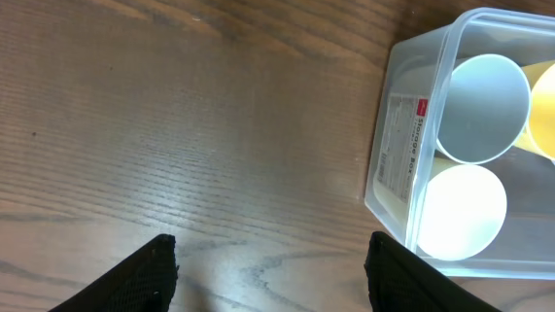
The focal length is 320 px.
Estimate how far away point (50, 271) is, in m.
0.285
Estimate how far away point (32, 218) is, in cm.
27.5
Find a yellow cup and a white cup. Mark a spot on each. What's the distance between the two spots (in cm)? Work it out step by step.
Yellow cup: at (546, 140), depth ≈ 23.6 cm
White cup: at (464, 210), depth ≈ 23.1 cm
Offset across the image ≈ 8.4 cm
Depth offset = 23.6 − 23.1 = 0.5 cm
Total distance = √(offset across the image² + depth offset²) = √(8.4² + 0.5²) = 8.4 cm
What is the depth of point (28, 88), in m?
0.256
